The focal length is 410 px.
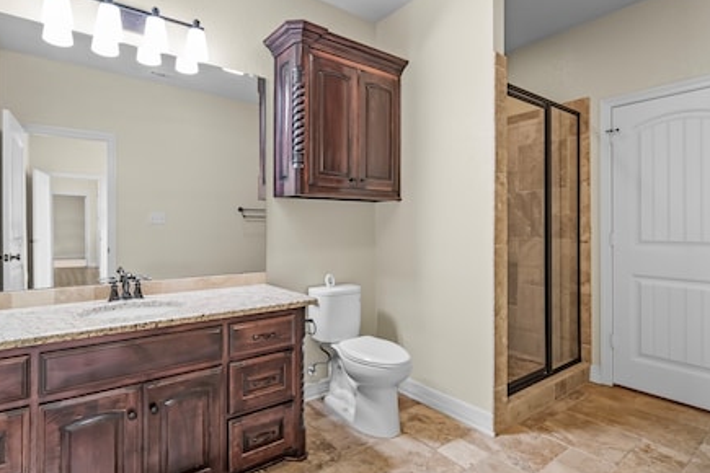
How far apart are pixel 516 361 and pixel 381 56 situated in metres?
2.18

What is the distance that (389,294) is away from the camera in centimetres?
296

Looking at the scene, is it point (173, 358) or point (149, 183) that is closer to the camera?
point (173, 358)

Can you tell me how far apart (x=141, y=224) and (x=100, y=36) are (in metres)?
0.89

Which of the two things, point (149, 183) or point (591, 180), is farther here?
point (591, 180)

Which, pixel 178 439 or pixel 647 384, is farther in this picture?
pixel 647 384

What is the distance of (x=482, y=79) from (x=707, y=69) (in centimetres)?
144

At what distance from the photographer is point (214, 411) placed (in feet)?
5.57

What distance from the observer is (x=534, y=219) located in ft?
9.48

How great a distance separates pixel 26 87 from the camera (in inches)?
66.5

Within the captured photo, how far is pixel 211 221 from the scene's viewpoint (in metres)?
2.23

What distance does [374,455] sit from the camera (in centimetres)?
207

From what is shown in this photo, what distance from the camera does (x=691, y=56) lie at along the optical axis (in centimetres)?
262

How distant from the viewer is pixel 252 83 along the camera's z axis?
2.36 meters

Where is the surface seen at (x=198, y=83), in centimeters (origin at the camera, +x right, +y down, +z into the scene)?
(-86, -83, 216)

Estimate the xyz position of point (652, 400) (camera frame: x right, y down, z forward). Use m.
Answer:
(1.92, 1.07, 2.80)

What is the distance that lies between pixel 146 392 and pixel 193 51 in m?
1.66

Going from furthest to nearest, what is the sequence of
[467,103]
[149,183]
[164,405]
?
[467,103] > [149,183] > [164,405]

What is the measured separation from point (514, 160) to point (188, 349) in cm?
235

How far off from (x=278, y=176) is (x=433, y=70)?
1.20 metres

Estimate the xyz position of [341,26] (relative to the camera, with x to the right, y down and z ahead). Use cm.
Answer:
(-10, -147, 281)

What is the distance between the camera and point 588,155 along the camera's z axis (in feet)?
10.1

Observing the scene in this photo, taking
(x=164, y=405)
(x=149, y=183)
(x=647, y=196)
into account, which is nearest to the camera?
(x=164, y=405)
